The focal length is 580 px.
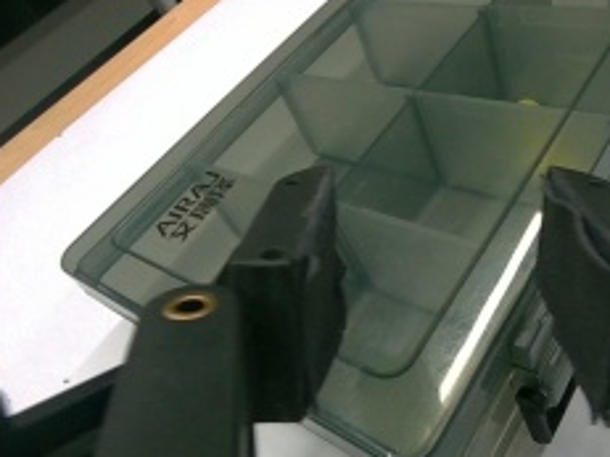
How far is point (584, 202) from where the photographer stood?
86 millimetres

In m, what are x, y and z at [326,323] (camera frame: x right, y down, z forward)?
(0.004, 0.015, 0.092)

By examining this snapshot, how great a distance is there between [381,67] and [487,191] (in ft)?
0.277

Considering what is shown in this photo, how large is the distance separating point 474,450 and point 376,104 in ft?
0.378

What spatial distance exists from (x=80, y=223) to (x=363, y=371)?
0.212 meters

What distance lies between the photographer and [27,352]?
0.789 feet

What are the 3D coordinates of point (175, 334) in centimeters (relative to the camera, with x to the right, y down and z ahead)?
(-1.5, 1.3, 7.4)

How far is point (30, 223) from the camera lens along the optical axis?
0.308 metres

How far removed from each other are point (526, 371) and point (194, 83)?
0.279 meters

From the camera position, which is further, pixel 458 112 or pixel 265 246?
pixel 458 112

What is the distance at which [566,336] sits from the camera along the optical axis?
0.088 m

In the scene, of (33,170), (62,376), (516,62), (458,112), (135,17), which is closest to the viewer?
(458,112)

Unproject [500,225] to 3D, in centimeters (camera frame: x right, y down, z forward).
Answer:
(4.3, -0.1, 12.2)

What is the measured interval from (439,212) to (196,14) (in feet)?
1.166

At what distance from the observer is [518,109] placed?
5.86 inches

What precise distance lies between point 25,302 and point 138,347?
0.708 feet

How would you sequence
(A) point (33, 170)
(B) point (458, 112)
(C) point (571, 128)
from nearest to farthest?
1. (C) point (571, 128)
2. (B) point (458, 112)
3. (A) point (33, 170)

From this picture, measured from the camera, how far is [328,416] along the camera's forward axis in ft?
0.361

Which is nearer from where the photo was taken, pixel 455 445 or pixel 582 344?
pixel 582 344

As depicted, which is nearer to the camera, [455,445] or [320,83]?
[455,445]

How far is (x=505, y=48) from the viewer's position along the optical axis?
0.194 m

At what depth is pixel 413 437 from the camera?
10.0 cm

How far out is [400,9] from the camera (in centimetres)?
22.0
